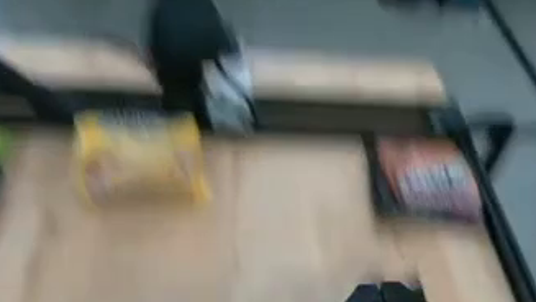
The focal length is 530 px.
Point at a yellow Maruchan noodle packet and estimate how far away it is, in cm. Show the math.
Position in the image: (136, 150)
Opposite edges: (74, 157), (202, 157)
Size in the image = 202 - 74 = 128 px
Real size: about 13.7 cm
Distance from the camera = focal length * real size / size in the image = 530 * 13.7 / 128 = 56.7 cm
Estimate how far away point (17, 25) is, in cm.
205.3
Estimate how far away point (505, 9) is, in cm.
286.7
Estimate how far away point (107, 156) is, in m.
0.578
